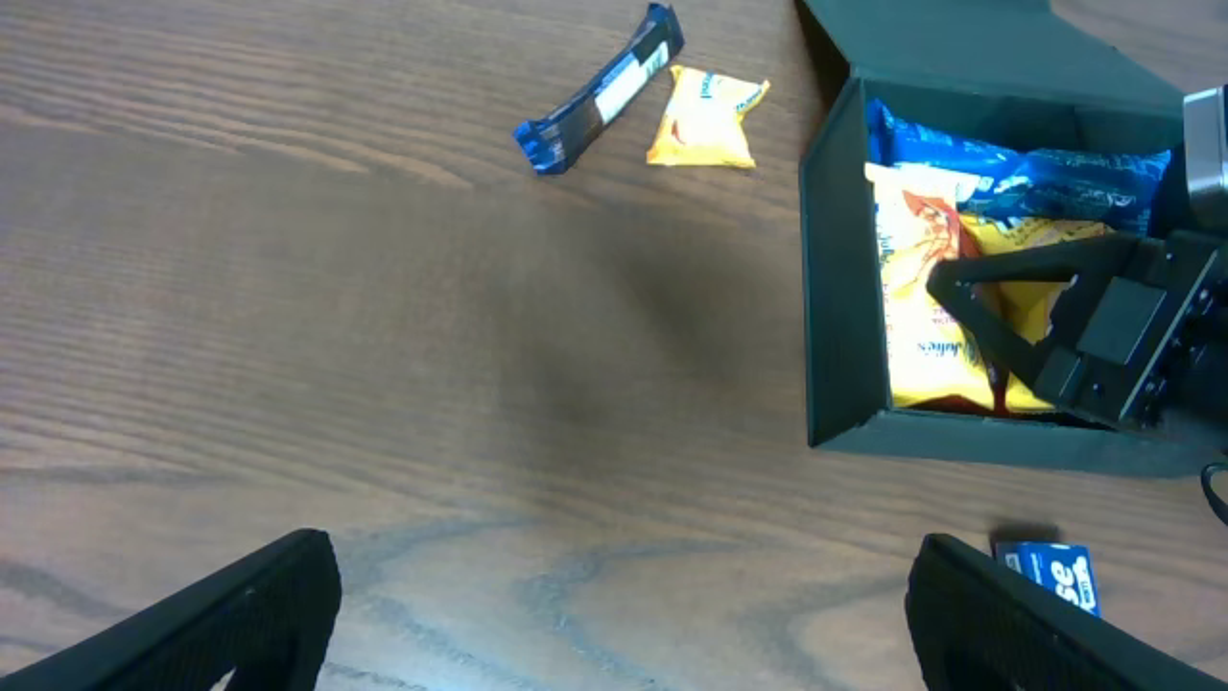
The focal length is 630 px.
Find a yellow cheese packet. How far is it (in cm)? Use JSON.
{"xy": [701, 141], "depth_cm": 36.5}
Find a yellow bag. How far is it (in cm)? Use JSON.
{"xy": [935, 365], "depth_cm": 27.8}
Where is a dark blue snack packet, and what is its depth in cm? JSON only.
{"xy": [557, 137], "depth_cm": 35.5}
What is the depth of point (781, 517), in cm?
31.7
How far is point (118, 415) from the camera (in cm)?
30.6
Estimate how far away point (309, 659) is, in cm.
8.8
